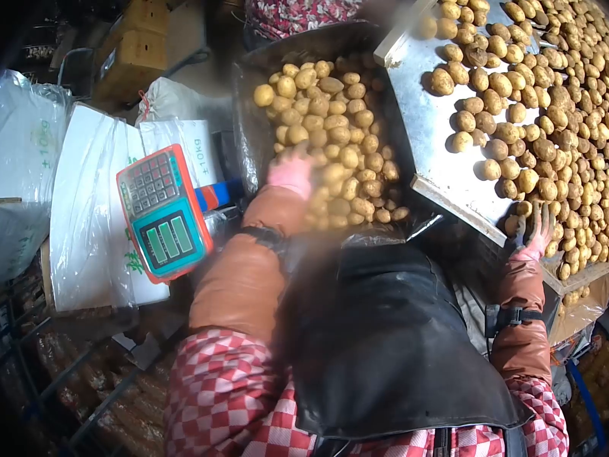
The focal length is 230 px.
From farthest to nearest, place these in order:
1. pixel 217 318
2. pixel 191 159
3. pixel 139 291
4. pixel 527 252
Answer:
pixel 191 159 > pixel 139 291 > pixel 527 252 > pixel 217 318

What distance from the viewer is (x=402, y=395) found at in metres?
0.13

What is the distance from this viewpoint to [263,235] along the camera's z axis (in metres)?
0.38

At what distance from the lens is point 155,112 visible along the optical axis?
0.70 meters

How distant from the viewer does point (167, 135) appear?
495mm

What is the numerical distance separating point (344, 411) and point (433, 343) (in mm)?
116

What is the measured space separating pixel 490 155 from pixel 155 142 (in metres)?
0.75

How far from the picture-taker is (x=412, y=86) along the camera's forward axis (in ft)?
1.22

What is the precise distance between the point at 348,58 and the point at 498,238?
1.753 ft

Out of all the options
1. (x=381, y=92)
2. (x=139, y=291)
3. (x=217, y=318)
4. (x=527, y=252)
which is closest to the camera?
(x=217, y=318)

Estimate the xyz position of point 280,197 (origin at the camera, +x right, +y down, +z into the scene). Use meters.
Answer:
(-0.043, -0.055, 0.407)

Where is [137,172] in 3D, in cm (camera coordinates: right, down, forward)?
(-33.1, -10.8, 36.5)

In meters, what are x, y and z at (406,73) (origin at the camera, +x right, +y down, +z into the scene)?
(0.201, -0.320, 0.368)

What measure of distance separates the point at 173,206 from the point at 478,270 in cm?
137.1

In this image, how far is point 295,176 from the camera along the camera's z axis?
0.47 metres

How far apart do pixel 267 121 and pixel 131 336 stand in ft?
3.76

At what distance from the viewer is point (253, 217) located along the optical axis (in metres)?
0.39

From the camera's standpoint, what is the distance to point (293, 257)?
0.39 meters

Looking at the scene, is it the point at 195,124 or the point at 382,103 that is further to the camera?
the point at 195,124

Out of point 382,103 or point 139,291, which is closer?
point 139,291

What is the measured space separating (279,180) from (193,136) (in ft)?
1.16

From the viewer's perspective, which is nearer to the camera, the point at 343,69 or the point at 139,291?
the point at 139,291

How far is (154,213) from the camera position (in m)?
0.39
